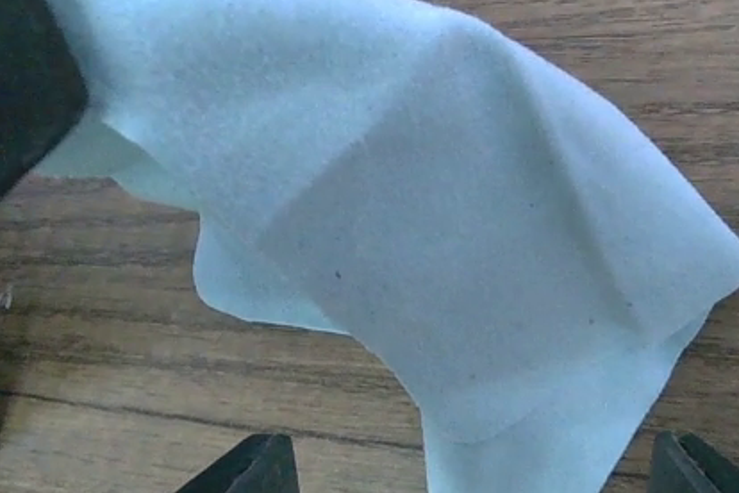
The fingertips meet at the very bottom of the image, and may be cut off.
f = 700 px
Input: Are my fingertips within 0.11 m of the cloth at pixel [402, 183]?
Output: Yes
